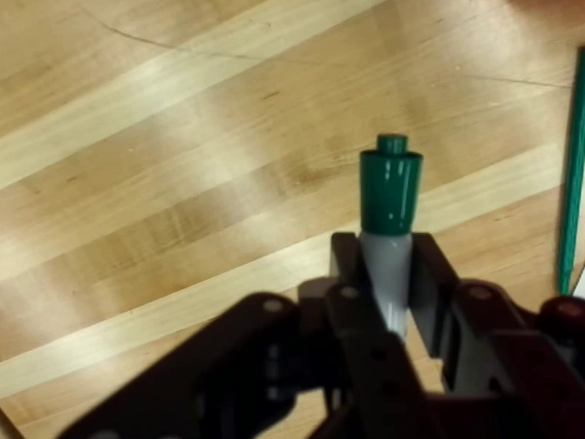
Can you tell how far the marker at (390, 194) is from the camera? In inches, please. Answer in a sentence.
The marker at (390, 194) appears at a camera distance of 6.1 in.
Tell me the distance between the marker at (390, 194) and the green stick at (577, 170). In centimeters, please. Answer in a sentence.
The vector from the marker at (390, 194) to the green stick at (577, 170) has a length of 18.5 cm.
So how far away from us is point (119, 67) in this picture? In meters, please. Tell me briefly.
Measured from the camera, point (119, 67) is 0.288 m away.
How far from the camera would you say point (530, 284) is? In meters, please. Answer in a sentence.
Seen from the camera, point (530, 284) lies at a depth of 0.321 m.
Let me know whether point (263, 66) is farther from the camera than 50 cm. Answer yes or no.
No
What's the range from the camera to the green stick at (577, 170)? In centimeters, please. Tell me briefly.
The depth of the green stick at (577, 170) is 28.8 cm.
